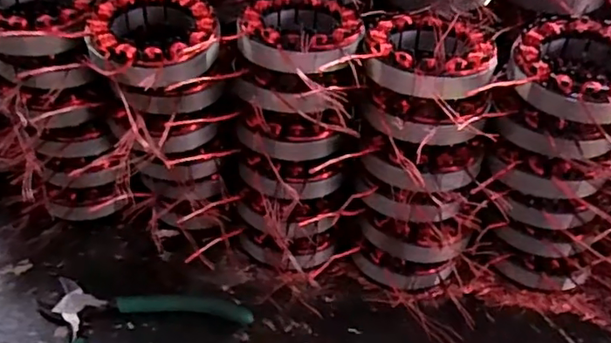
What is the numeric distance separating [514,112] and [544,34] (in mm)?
61

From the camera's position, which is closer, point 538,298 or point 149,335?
point 149,335

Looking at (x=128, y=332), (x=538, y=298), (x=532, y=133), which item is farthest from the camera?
(x=538, y=298)

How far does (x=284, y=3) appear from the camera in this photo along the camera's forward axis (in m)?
0.42

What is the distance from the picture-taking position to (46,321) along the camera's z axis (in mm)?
414

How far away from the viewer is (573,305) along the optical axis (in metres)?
0.46

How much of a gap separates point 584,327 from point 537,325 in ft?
0.12

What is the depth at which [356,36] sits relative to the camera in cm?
38.3

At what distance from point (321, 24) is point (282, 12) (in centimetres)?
3.0

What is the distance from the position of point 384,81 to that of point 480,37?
0.251 feet

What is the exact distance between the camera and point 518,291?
18.30 inches

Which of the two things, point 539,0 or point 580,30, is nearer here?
point 580,30

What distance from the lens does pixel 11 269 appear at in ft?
1.46

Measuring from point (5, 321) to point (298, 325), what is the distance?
0.21 metres

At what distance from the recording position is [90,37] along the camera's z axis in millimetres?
363

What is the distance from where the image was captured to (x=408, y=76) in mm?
359

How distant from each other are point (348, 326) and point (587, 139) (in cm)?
20.9

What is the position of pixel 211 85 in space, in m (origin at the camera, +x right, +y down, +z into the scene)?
(-0.066, -0.061, 0.400)

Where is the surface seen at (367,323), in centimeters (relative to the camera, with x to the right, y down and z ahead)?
(4.5, 11.2, 43.6)

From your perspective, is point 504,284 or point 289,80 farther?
point 504,284

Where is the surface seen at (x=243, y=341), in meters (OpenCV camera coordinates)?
(-0.044, 0.120, 0.417)

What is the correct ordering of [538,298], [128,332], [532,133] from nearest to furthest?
[532,133] < [128,332] < [538,298]

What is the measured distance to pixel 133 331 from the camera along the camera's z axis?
1.361 ft
